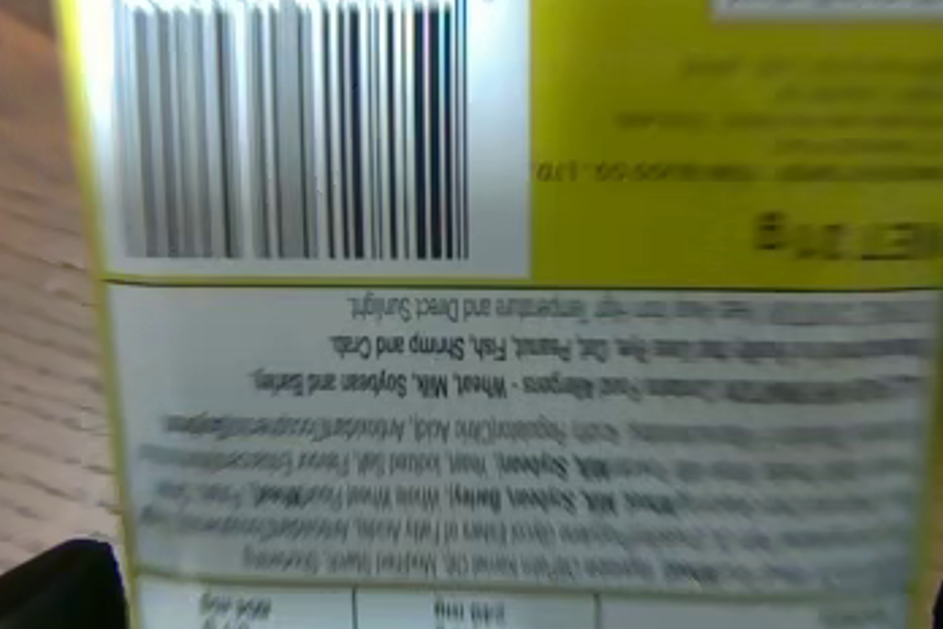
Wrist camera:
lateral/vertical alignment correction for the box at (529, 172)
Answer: Just 0.1 cm right and 4.8 cm up.
